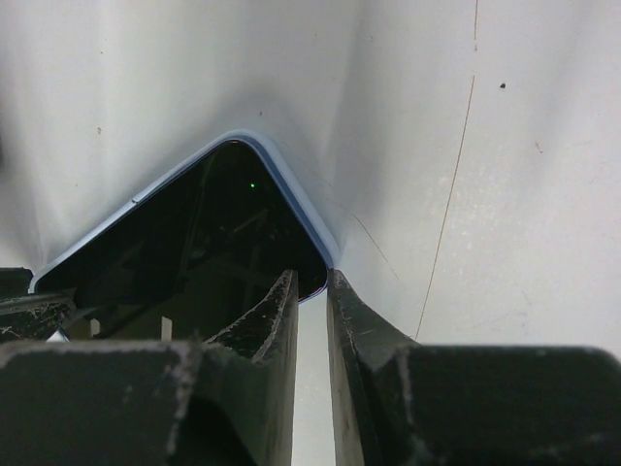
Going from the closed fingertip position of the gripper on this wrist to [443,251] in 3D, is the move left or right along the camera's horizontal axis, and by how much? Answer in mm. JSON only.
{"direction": "right", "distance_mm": 55}

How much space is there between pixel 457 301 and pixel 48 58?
20.8 centimetres

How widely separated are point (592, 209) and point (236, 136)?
14.2 centimetres

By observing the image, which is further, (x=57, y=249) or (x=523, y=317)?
(x=57, y=249)

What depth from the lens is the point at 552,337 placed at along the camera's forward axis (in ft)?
0.52

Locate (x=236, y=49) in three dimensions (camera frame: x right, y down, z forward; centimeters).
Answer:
(-3.1, -7.4, 15.0)

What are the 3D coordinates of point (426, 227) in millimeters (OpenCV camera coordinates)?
(46, -3, 156)

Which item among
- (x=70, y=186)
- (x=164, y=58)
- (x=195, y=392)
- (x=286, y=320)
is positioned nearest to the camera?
(x=195, y=392)

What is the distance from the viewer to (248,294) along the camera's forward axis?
0.553 ft

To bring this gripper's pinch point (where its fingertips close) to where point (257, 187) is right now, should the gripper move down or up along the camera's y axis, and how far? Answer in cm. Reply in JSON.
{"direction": "up", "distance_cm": 3.6}

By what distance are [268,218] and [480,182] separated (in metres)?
0.09

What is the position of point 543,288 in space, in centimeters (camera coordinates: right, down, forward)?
(9.4, 2.2, 15.4)

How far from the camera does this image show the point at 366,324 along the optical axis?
90mm

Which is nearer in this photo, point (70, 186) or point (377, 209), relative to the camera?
point (377, 209)

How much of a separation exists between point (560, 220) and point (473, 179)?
0.04 m

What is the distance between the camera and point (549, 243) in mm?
149

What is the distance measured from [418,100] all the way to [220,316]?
125mm

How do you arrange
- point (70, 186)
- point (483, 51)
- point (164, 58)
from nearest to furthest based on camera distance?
point (483, 51) → point (164, 58) → point (70, 186)

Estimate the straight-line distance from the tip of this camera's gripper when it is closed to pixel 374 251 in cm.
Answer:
3.2

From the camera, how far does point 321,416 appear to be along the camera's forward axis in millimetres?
194

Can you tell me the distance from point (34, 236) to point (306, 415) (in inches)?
6.64

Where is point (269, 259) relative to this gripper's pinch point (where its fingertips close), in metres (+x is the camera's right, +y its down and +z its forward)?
(-0.018, -0.007, 0.011)

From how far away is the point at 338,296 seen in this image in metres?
0.11

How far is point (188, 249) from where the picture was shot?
16.7 cm

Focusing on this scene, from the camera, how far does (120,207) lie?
0.593 feet

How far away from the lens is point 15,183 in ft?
0.62

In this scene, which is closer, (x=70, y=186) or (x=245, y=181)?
(x=245, y=181)
